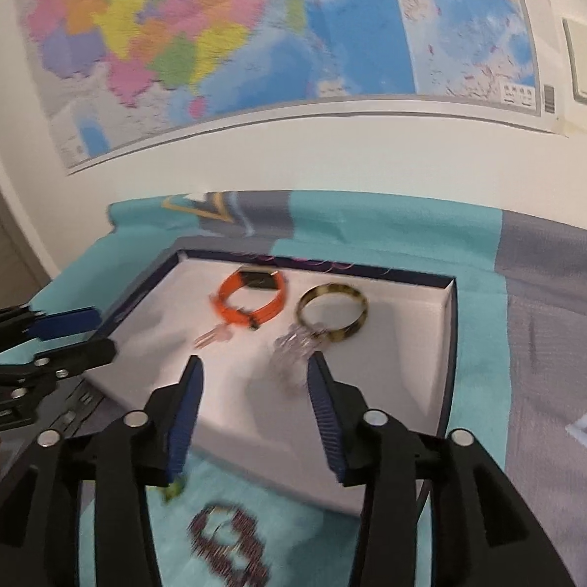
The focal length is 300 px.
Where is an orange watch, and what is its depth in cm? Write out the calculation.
Pixel: (248, 277)
Edges: (221, 317), (282, 275)
Size in pixels = √((282 − 221)² + (317 − 275)²) = 74 px
Actual size ≈ 6.7 cm
Distance = focal length × actual size / size in pixels = 300 × 6.7 / 74 = 27.2 cm
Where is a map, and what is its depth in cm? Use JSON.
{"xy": [144, 42], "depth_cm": 30.5}
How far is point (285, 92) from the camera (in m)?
0.286
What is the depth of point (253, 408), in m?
0.202
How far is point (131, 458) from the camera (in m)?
0.060
